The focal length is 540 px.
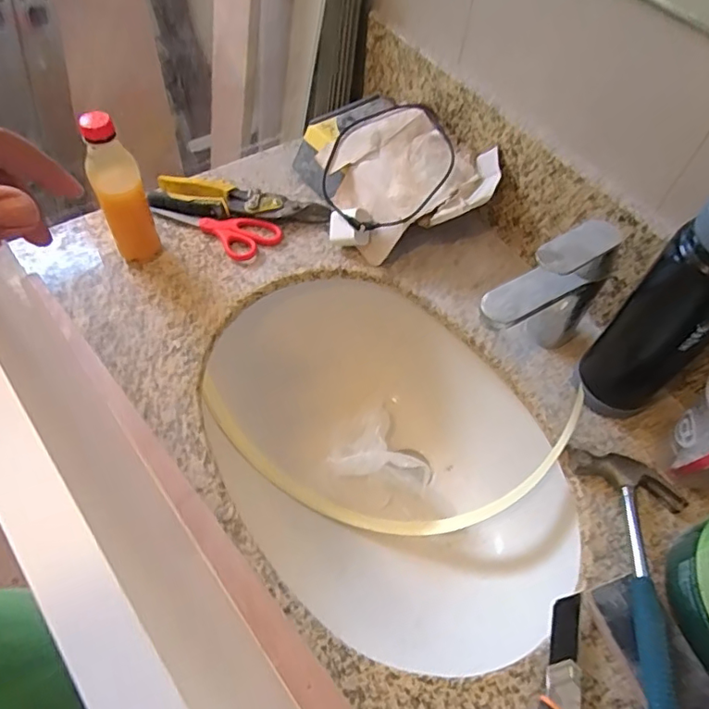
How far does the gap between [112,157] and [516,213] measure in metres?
0.465

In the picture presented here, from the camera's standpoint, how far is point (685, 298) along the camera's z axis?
1.471 feet

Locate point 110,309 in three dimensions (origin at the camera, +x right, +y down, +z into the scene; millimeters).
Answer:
(-281, -52, 628)

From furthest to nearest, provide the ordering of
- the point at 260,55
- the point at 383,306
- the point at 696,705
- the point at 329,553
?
the point at 260,55
the point at 383,306
the point at 329,553
the point at 696,705

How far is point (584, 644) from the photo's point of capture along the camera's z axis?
1.511 feet

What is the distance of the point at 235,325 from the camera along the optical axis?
75.9 centimetres

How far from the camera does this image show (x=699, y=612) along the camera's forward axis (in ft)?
1.464

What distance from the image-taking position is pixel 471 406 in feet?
2.388

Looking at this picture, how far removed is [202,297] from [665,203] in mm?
501

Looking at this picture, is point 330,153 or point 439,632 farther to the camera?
point 330,153

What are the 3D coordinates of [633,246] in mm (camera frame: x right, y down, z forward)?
(285, -110, 556)

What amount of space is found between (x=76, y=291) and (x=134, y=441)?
0.245 metres

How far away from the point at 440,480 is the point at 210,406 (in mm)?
323

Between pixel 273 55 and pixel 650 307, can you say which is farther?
pixel 273 55

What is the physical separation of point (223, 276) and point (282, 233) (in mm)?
100

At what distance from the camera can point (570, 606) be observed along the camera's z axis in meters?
0.462

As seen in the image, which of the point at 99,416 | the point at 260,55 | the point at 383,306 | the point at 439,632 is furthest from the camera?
the point at 260,55

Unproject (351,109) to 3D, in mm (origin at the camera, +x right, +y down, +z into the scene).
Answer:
(-5, -341, 759)

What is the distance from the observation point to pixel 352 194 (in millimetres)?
709

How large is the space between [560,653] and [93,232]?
2.252 ft

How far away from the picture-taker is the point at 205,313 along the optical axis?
0.631 m

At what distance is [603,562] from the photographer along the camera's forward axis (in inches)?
19.62

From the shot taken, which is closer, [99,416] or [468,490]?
[99,416]
